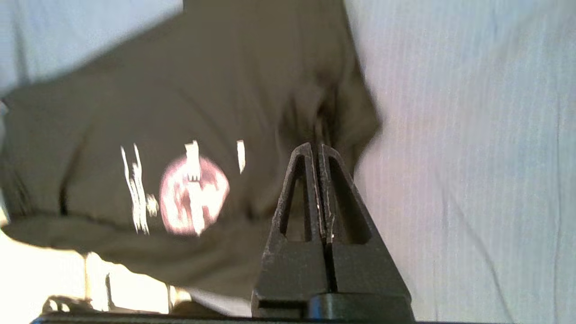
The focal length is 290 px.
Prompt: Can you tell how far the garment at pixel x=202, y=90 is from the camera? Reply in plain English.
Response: Maybe 35.3 cm.

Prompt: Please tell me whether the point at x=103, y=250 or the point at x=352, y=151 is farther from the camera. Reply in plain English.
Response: The point at x=103, y=250, it's more distant.

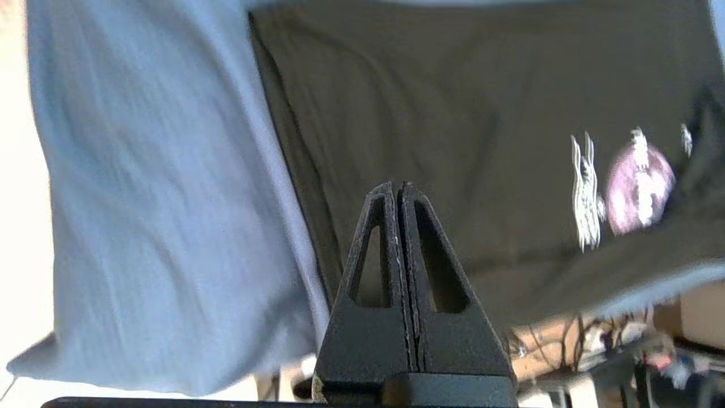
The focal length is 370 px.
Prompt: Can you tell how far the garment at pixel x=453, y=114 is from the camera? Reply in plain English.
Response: Maybe 32.6 cm.

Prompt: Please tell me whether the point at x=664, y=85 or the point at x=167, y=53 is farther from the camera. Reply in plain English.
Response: The point at x=664, y=85, it's more distant.

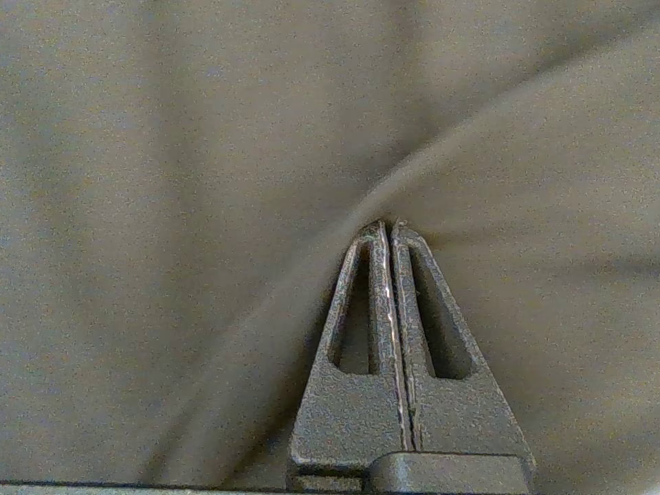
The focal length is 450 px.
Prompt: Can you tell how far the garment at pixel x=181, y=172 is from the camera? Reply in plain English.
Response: Maybe 14.9 cm.

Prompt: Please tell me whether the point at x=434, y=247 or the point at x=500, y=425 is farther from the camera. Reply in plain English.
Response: The point at x=434, y=247, it's more distant.

